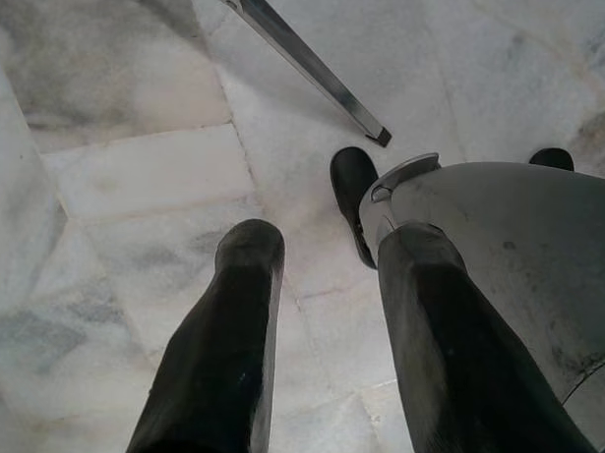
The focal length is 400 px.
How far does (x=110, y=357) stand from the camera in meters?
0.617

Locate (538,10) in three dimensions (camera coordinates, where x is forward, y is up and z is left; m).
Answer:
(0.530, 0.292, -0.319)

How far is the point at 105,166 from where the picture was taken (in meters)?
0.568

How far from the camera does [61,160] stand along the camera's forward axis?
1.859 ft

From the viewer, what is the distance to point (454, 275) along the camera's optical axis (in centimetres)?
7.4

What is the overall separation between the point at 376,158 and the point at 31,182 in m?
0.504

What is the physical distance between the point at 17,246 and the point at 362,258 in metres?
0.521

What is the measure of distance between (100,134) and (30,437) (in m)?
0.506

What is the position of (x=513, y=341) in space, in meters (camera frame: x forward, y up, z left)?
(0.064, -0.019, -0.034)

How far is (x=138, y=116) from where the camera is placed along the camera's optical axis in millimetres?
556

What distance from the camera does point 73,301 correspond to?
23.76 inches

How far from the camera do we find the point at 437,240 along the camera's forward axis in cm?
8.7

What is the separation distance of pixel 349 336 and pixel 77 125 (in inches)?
20.00

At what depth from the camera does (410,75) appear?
54.8 cm

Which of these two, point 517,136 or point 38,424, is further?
point 38,424

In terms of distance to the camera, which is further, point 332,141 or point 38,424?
point 38,424

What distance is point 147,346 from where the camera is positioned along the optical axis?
24.23 inches

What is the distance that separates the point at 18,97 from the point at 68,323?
1.119 ft

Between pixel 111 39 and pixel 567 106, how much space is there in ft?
2.108

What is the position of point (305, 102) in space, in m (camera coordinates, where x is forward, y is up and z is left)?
(0.551, 0.172, -0.005)
